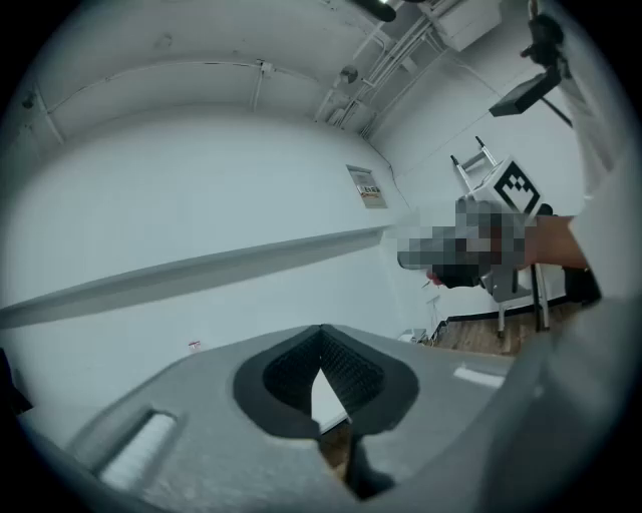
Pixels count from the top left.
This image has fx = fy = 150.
depth from camera for the point at (217,204)
766 mm
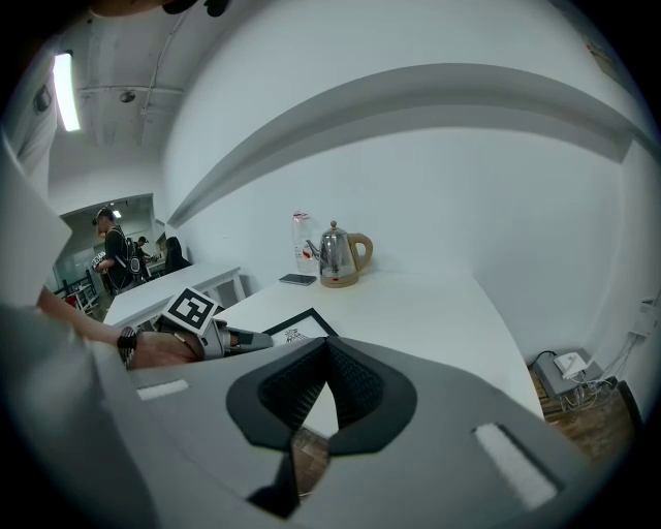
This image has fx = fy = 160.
depth from camera for the point at (277,262)
975 mm
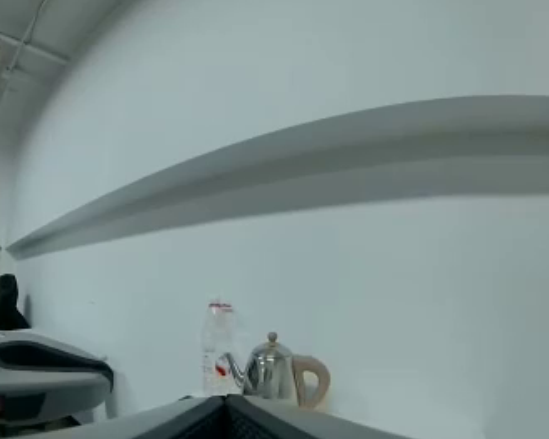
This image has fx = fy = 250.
depth from camera for the point at (59,396)
94 mm
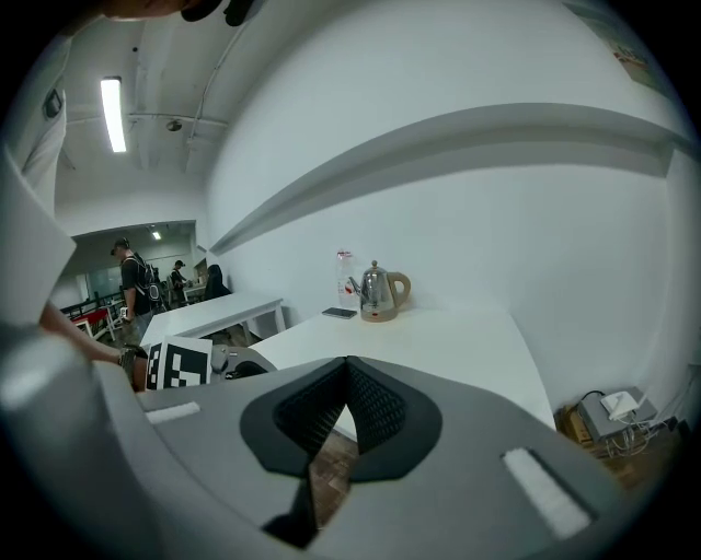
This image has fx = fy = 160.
depth from camera for the point at (285,159)
830 mm
